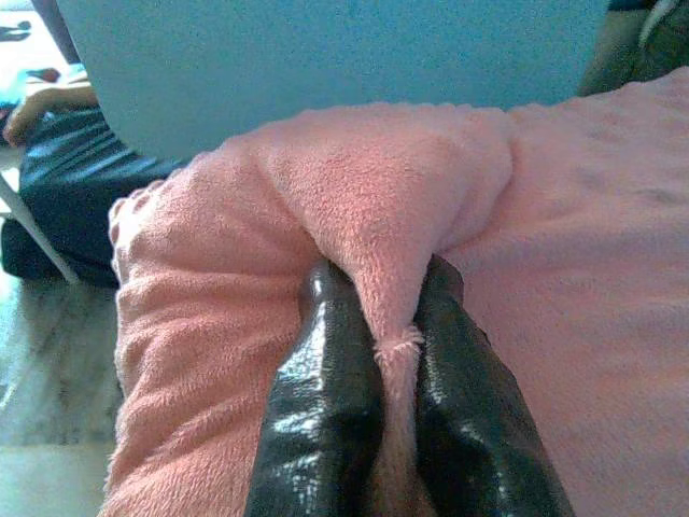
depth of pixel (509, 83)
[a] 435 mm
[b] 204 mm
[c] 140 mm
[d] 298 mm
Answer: [d]
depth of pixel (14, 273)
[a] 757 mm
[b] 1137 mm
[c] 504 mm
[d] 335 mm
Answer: [a]
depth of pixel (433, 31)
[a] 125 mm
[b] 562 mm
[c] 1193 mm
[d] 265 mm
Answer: [d]
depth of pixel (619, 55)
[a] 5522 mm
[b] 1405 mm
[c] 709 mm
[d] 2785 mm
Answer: [c]
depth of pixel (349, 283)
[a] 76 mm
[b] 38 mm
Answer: [a]
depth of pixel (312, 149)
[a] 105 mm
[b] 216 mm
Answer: [a]
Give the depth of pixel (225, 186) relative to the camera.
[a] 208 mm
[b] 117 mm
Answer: [b]
